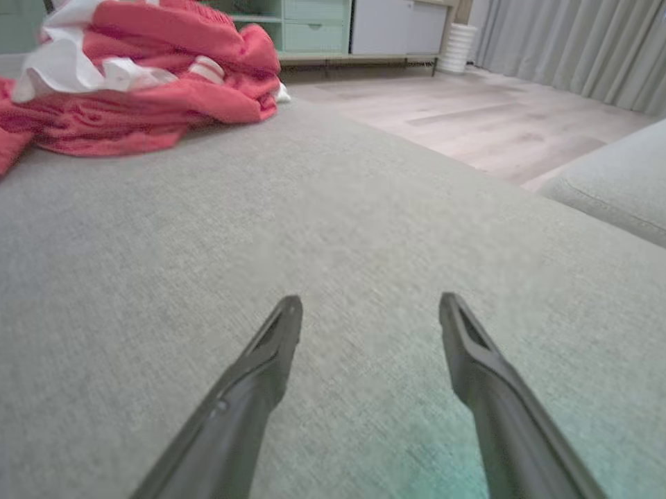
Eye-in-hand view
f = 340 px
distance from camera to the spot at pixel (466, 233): 196 mm
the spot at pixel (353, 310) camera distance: 143 mm
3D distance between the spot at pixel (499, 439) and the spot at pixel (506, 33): 4121 mm
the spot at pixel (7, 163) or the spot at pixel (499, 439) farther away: The spot at pixel (7, 163)
